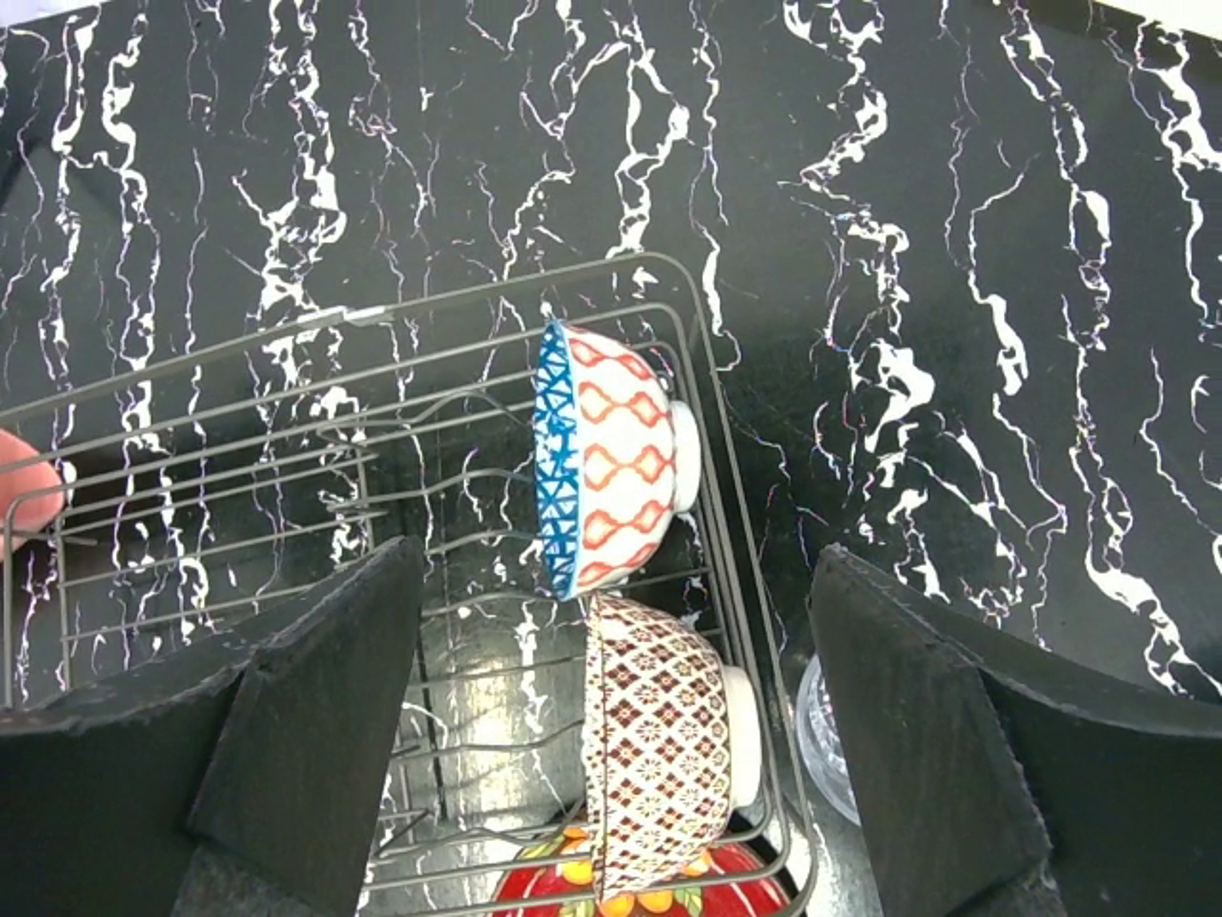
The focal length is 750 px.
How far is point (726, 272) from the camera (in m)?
0.408
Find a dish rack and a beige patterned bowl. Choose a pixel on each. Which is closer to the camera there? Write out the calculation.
Dish rack: at (287, 459), depth: about 43.6 cm
Beige patterned bowl: at (673, 759), depth: about 25.5 cm
Compare the depths: 25.5 < 43.6
Closer to the camera: beige patterned bowl
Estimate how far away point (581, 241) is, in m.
0.426
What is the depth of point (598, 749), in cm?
27.3
